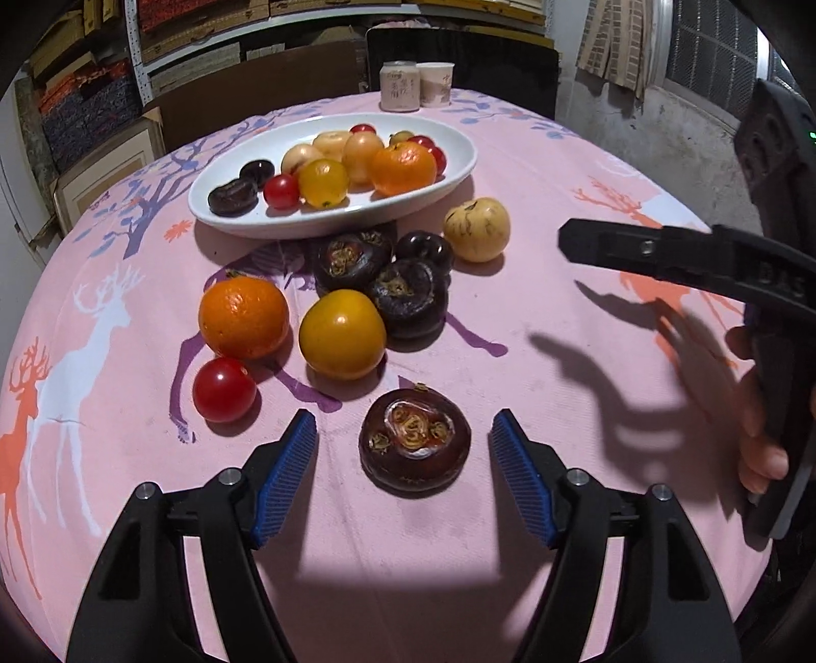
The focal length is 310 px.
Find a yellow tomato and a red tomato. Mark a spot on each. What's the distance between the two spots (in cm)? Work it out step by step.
Yellow tomato: at (341, 337), depth ≈ 11.9 cm
Red tomato: at (225, 390), depth ≈ 11.5 cm
Gap across the image ≈ 5.5 cm
Depth gap = 11.9 − 11.5 = 0.4 cm
Straight-line distance = √(gap across the image² + depth gap²) = √(5.5² + 0.4²) = 5.5 cm
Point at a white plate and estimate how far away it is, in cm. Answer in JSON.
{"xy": [261, 222], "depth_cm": 15.8}
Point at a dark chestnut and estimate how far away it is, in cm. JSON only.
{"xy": [414, 436], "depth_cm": 10.5}
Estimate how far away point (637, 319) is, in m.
0.161
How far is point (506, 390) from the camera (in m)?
0.138
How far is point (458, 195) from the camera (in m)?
0.240
